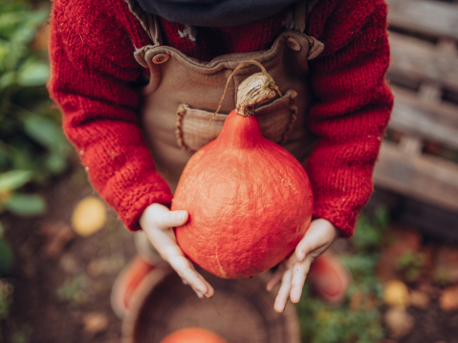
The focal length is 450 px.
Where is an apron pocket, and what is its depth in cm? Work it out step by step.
Location: (207, 132)
Opposite edges: (176, 131), (296, 114)
Apparent size = √((296 − 176)² + (131 − 114)²) = 121 px
Real size ≈ 12.0 cm
Distance = focal length × real size / apparent size = 450 × 12.0 / 121 = 44.6 cm
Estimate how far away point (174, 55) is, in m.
0.383
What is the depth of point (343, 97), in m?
0.421
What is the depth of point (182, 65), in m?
0.393
